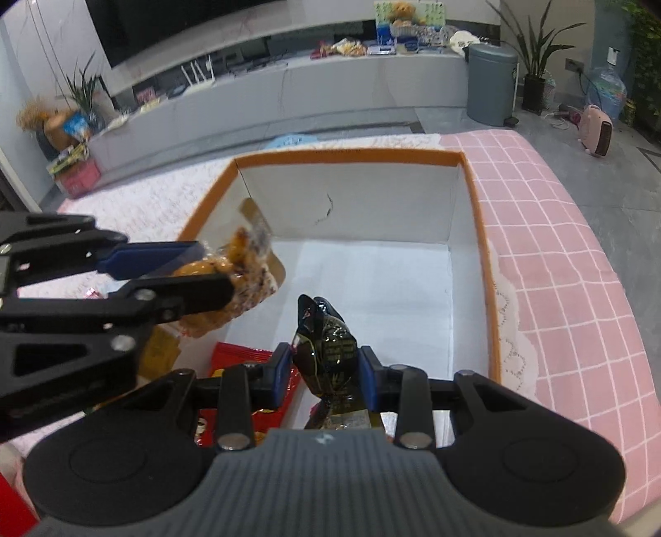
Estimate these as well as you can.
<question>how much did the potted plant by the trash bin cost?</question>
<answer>Can't tell its price from a photo.</answer>
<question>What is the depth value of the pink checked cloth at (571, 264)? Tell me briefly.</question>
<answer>Maybe 26.1 centimeters.</answer>
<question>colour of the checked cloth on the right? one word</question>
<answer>Pink</answer>
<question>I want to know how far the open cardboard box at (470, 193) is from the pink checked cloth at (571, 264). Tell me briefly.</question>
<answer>About 18.8 centimeters, straight-line.</answer>
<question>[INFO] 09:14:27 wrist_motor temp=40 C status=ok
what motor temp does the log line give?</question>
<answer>40 C</answer>
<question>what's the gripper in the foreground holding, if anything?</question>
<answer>a dark, shiny wrapped item</answer>
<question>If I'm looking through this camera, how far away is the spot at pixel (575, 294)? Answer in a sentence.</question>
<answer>The camera is 24.0 centimeters from the spot at pixel (575, 294).</answer>
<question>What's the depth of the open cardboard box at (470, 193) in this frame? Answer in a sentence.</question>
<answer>It's 19.2 centimeters away.</answer>
